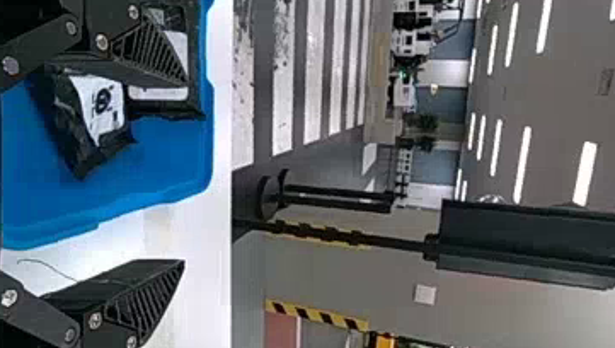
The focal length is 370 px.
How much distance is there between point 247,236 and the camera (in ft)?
8.056

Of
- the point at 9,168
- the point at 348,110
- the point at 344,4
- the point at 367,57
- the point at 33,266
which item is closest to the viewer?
the point at 9,168

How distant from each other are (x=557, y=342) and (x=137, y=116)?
2764 mm

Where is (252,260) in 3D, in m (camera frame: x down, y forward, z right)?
(0.601, 2.563, -0.379)

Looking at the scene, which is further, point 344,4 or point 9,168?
point 344,4

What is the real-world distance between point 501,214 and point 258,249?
1627 millimetres

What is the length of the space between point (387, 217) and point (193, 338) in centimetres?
241.3

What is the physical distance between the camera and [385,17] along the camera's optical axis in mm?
7224

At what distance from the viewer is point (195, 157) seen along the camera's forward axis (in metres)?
0.412

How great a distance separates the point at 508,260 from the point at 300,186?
170.6 cm

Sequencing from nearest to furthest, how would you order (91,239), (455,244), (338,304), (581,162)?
(91,239) → (455,244) → (338,304) → (581,162)

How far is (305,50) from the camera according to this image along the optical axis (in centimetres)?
327.1

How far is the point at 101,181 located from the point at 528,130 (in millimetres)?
6635

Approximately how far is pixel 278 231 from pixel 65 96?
1.576 meters

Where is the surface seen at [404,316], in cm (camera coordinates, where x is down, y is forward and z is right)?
(97.9, 250.1, 66.8)

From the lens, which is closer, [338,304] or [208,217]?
[208,217]

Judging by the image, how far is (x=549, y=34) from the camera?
531.2 centimetres

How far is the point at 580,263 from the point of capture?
4.724ft

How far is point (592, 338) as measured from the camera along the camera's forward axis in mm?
2172

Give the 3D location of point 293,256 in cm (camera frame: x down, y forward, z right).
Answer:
(60.5, 268.9, -9.9)

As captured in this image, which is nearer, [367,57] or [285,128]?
[285,128]

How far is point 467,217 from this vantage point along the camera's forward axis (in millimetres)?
1632

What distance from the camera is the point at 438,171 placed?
13309 millimetres
